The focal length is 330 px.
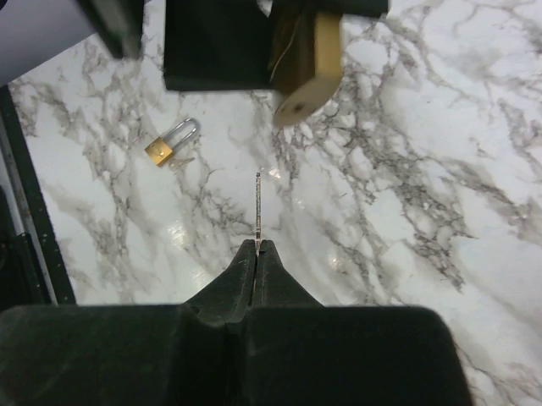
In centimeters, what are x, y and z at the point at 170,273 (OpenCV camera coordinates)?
(-11.7, 7.9, 37.8)

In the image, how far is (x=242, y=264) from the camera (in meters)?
0.11

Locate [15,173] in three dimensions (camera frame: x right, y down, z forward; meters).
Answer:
(-0.356, -0.043, 0.455)

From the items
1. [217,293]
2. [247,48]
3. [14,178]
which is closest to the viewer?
[217,293]

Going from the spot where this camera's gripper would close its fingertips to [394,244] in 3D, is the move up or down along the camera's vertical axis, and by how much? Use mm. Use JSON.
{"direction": "down", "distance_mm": 22}

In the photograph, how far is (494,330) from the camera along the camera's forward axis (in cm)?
31.4

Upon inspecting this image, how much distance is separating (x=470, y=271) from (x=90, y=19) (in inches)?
14.32

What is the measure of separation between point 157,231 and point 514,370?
0.39 metres

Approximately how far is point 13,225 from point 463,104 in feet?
1.89

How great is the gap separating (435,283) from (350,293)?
0.09 m

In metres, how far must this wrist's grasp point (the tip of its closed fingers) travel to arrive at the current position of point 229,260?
0.23

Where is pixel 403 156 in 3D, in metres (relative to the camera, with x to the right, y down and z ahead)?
(0.146, -0.054, 0.371)

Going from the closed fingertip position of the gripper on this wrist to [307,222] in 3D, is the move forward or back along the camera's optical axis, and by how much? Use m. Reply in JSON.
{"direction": "forward", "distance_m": 0.220}

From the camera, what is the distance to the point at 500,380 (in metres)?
0.30

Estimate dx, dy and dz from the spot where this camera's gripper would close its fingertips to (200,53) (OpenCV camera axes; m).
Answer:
(-0.028, -0.091, 0.007)

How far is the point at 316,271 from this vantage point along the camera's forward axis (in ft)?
1.16

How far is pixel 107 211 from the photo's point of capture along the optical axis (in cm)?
41.2

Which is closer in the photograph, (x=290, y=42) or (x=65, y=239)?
(x=290, y=42)

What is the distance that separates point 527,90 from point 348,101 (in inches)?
7.77

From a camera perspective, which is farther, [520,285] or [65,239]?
[65,239]

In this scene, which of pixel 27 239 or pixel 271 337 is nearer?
pixel 271 337

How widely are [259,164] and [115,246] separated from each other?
0.654 ft

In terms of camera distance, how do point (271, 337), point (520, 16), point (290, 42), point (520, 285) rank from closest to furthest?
1. point (271, 337)
2. point (290, 42)
3. point (520, 285)
4. point (520, 16)

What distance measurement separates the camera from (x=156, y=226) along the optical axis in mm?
396

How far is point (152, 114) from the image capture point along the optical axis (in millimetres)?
439

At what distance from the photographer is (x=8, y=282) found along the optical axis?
39.5cm

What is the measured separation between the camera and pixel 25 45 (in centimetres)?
49.4
